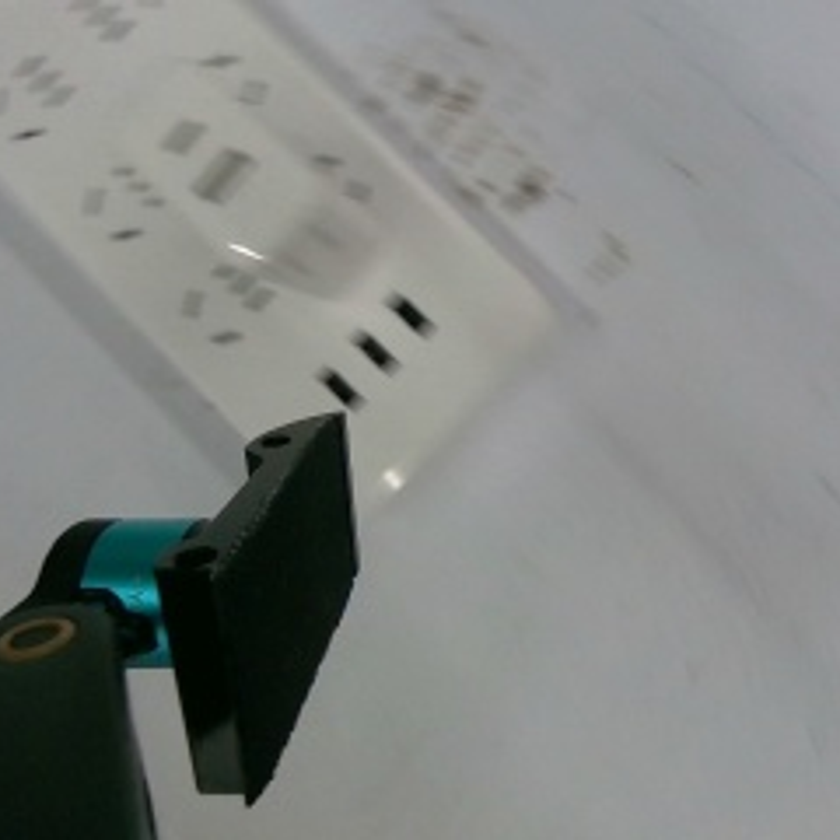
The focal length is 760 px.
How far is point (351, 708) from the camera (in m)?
0.236
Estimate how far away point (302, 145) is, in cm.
20.8
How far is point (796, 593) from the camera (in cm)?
22.3
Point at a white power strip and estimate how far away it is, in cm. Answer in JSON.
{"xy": [313, 285], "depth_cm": 20.7}
